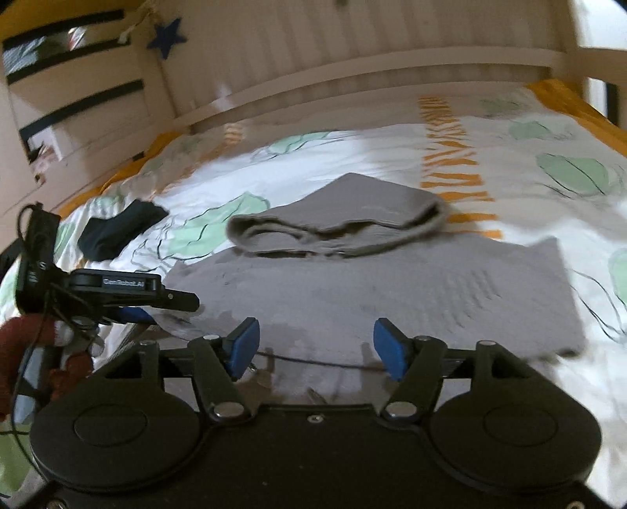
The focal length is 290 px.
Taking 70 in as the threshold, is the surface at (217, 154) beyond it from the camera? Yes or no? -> No
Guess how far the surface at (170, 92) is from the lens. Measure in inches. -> Maybe 48.3 in.
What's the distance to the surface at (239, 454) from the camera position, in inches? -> 1.7 in, roughly.
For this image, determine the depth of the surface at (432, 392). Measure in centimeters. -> Approximately 6.1 cm.
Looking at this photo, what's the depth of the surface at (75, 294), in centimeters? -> That's 19.0 cm.
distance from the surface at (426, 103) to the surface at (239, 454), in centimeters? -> Estimated: 98.9 cm.
